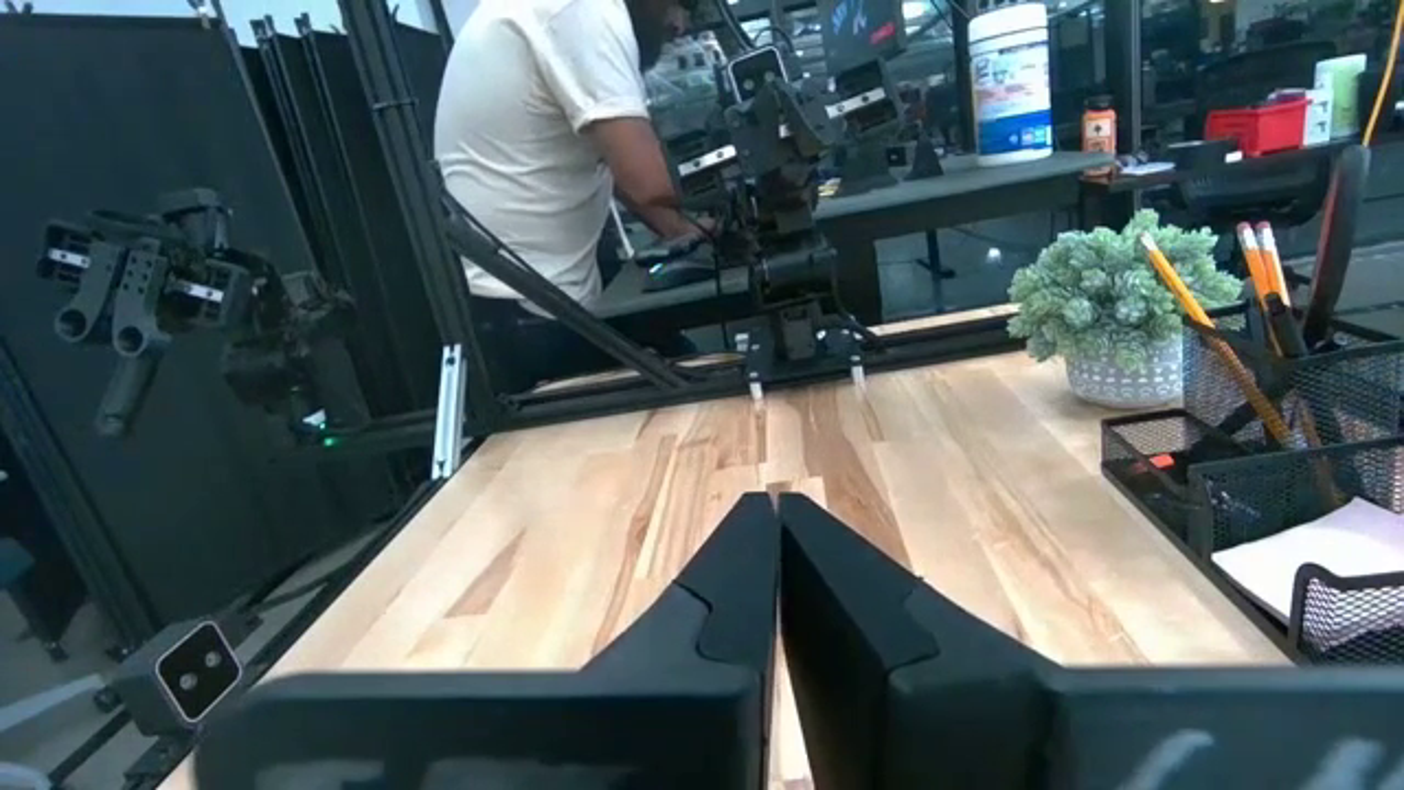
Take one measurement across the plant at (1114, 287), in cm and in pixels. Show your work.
Actual span ≈ 10.1 cm
Edge pixels: (1073, 233), (1157, 343)
Apparent span = √((1157 − 1073)² + (343 − 233)²) = 138 px
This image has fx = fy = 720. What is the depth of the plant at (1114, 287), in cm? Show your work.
Depth = focal length × actual span ÷ apparent span = 720 × 10.1 ÷ 138 = 52.7 cm
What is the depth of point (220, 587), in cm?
204.9
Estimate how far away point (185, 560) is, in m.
1.969
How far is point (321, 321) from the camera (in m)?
0.864
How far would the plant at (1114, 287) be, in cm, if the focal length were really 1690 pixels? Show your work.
Depth = focal length × actual span ÷ apparent span = 1690 × 10.1 ÷ 138 = 123.7 cm
